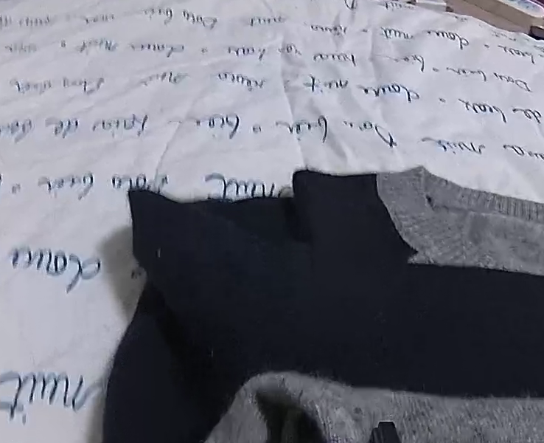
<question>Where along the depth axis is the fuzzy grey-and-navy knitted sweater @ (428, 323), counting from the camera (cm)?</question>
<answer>21.8 centimetres</answer>
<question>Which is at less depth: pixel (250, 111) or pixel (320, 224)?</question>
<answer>Pixel (320, 224)</answer>
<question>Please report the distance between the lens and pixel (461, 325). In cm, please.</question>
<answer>22.0 centimetres</answer>
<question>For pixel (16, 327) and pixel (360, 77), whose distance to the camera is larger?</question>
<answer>Pixel (360, 77)</answer>
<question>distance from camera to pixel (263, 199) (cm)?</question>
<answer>29.0 centimetres</answer>
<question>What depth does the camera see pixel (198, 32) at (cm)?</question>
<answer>47.6 centimetres</answer>
